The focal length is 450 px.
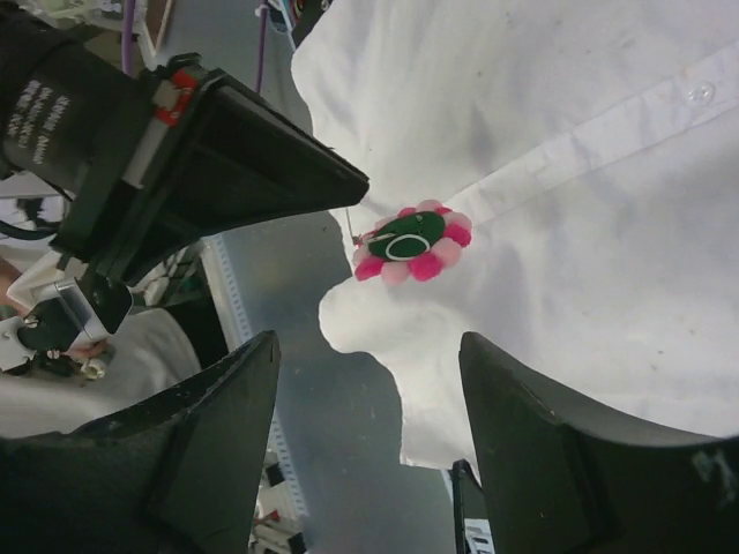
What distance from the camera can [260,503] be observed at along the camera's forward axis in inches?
31.31

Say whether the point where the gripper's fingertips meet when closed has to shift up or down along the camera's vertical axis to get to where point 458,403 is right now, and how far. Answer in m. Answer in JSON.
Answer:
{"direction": "down", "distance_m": 0.079}

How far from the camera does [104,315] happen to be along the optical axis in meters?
0.233

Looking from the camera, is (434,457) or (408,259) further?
(434,457)

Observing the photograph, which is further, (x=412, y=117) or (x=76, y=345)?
(x=412, y=117)

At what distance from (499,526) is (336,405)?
43.9cm

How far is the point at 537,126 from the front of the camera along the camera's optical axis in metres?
0.276

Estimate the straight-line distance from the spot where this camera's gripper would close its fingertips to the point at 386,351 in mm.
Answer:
258

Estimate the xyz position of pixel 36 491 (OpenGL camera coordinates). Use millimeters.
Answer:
(-36, -22, -47)

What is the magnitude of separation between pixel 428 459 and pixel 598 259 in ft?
0.697

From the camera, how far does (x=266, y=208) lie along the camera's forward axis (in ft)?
0.689

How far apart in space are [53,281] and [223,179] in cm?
9.8

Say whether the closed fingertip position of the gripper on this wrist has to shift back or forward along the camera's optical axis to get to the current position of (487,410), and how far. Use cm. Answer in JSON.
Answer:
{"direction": "back", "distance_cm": 3.3}

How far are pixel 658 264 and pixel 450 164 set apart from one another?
154mm

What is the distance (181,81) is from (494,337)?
243 mm

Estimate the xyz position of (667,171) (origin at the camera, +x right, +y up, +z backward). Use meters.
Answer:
(0.150, 0.056, -0.228)

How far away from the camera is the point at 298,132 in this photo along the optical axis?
0.657 feet

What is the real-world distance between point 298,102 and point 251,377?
430mm

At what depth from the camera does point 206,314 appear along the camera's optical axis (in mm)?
995

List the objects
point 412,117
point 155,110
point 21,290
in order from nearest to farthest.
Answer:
point 155,110 < point 21,290 < point 412,117

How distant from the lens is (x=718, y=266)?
218 mm

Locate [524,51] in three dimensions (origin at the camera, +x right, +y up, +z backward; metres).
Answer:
(0.091, 0.139, -0.271)

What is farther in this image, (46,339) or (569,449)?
(46,339)

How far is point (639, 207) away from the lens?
9.51 inches

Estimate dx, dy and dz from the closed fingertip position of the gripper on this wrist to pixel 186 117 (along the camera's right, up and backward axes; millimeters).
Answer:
(-69, 81, -20)

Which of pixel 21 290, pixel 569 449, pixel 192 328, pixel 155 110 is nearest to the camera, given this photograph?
pixel 569 449

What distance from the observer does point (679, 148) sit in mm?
223
